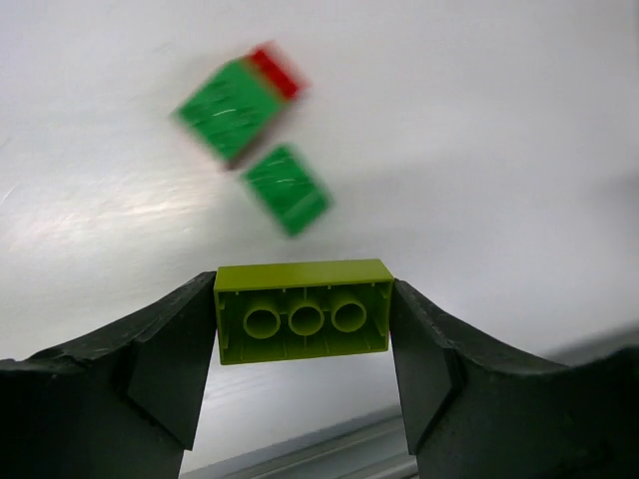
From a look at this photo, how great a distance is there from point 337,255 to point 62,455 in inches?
7.42

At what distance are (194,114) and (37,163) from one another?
9.2 cm

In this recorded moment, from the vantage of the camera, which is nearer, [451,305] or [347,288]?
[347,288]

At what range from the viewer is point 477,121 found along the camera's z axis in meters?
0.259

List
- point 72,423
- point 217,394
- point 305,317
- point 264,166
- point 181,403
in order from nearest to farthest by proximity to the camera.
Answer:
point 72,423
point 181,403
point 305,317
point 264,166
point 217,394

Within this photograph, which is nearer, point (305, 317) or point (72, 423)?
point (72, 423)

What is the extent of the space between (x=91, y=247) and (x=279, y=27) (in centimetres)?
16.2

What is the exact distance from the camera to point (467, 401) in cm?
6.8

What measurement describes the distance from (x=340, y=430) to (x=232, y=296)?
0.531ft

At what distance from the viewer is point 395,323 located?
0.132m

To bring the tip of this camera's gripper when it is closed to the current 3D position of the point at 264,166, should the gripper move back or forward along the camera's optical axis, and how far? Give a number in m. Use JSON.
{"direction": "forward", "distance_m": 0.059}

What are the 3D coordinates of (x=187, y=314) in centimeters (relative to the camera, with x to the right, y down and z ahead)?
(-3.8, 2.0, 11.1)

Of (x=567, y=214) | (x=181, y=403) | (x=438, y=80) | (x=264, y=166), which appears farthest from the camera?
(x=567, y=214)

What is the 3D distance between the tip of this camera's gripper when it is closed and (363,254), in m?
0.103

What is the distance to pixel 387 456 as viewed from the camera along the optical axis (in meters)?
0.270

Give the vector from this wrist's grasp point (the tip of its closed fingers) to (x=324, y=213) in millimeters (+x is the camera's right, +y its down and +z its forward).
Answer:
(9, -35, 89)

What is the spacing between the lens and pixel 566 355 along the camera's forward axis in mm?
290

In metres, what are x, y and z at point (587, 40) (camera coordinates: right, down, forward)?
(0.190, -0.144, 0.276)

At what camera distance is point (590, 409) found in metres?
0.042

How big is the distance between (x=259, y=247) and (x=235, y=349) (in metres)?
0.097

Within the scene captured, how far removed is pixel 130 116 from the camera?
209mm

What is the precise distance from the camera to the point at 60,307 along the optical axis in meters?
0.207

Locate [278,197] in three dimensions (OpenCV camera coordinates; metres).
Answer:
(-0.022, -0.025, 0.210)

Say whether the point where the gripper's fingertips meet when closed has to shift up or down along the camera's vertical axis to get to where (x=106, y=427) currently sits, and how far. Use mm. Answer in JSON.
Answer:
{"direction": "down", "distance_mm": 17}

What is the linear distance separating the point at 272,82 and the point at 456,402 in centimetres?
18.4

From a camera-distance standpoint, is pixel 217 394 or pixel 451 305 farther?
pixel 451 305

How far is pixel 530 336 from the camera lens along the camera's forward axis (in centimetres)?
28.0
